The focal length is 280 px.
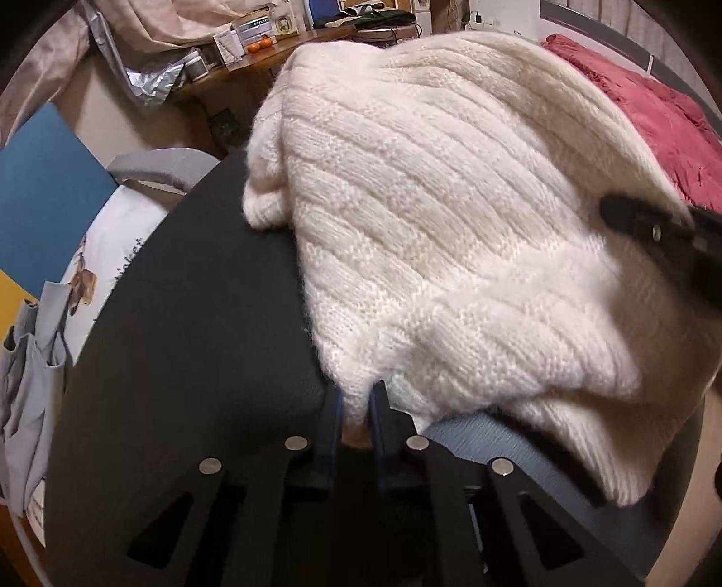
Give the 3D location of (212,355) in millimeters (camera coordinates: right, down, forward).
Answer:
(-90, 37, 150)

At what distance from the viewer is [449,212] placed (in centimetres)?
11.5

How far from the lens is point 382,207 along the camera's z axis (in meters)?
0.118

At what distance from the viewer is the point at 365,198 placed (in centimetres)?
11.9

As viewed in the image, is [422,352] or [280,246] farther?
[280,246]

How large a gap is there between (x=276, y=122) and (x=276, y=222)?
0.065m

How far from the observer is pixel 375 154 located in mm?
115

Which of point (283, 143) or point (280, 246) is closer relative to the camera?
point (283, 143)

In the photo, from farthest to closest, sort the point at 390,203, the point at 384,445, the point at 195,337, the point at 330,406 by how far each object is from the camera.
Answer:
the point at 195,337
the point at 390,203
the point at 330,406
the point at 384,445

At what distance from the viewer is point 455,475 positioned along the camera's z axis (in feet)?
0.192

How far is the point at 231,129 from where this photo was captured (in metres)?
0.863

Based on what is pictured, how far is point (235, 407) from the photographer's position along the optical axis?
134mm

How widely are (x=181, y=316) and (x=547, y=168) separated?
24.1cm

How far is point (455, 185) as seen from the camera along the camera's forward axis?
111 millimetres

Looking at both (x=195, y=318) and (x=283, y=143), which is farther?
(x=195, y=318)

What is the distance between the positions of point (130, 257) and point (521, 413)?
0.571 m

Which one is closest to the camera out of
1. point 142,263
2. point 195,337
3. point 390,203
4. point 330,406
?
point 330,406

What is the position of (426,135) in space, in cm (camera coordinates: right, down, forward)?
(3.0, -7.3, 11.1)

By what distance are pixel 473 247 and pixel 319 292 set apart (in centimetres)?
7.2

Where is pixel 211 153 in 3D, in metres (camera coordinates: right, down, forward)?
(-0.604, -0.587, 0.922)

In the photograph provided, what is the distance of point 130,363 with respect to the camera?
15.7cm

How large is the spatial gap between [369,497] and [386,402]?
0.054 m

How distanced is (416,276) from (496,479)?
8.6cm
